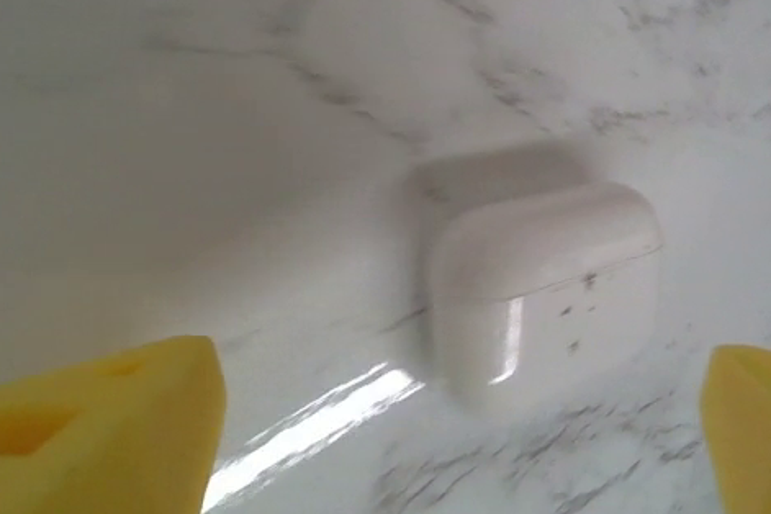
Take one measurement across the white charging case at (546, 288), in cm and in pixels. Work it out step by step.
Physical size ≈ 4.0 cm
Edge pixels: (528, 197), (567, 391)
Size in the image = √((567 - 528)² + (391 - 197)²) = 198 px
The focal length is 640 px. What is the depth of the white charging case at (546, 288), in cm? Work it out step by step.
Distance from the camera = focal length · physical size / size in the image = 640 · 4.0 / 198 = 12.9 cm
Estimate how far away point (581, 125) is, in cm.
15.4
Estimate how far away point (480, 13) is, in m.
0.133
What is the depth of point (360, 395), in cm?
12.4
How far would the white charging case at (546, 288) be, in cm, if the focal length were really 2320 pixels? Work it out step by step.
Distance from the camera = focal length · physical size / size in the image = 2320 · 4.0 / 198 = 46.9 cm
